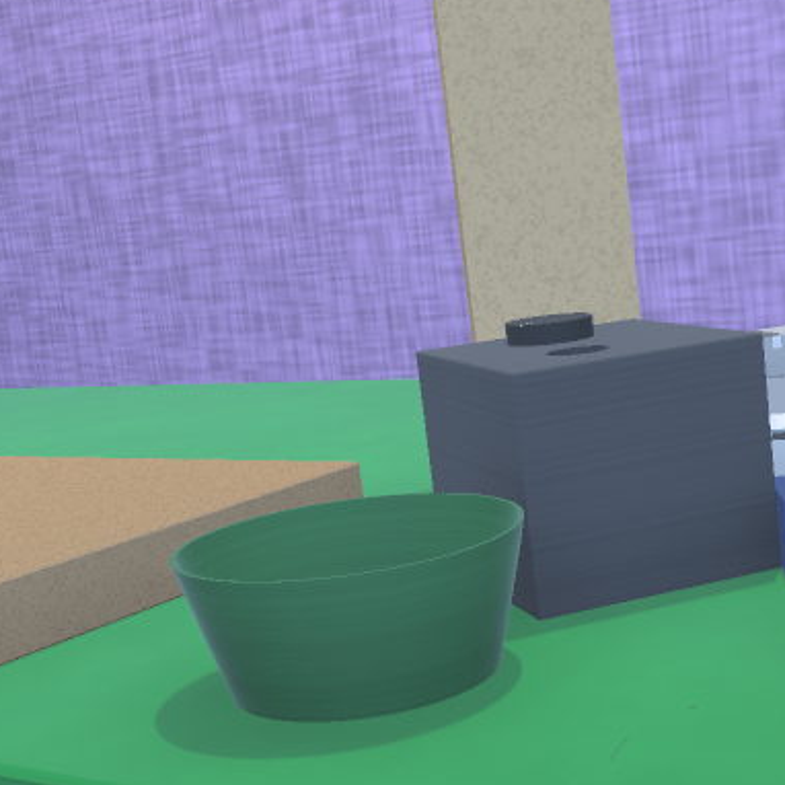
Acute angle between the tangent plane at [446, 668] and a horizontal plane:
74 degrees
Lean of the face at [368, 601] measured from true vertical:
15 degrees
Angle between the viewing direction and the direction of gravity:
83 degrees
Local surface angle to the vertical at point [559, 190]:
0 degrees
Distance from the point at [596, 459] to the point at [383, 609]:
93 mm
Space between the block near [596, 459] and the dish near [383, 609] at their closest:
10 mm
